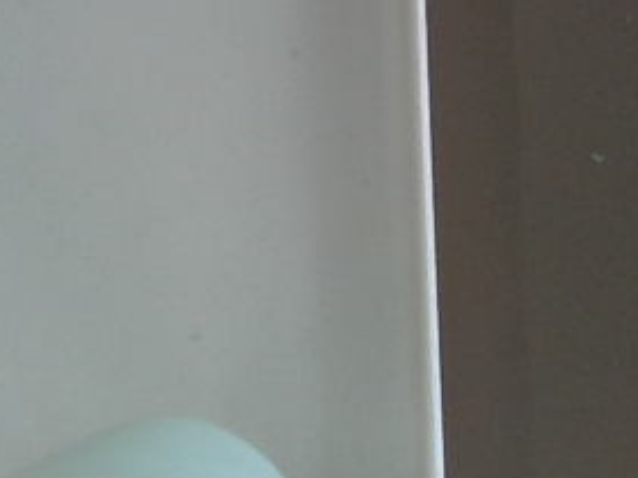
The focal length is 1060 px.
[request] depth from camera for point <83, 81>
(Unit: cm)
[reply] 23.2 centimetres
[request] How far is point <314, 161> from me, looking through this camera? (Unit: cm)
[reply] 22.5 centimetres
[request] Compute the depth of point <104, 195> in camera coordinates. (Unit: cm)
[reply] 23.4 centimetres
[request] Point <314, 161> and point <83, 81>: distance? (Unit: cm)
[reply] 5.5 centimetres
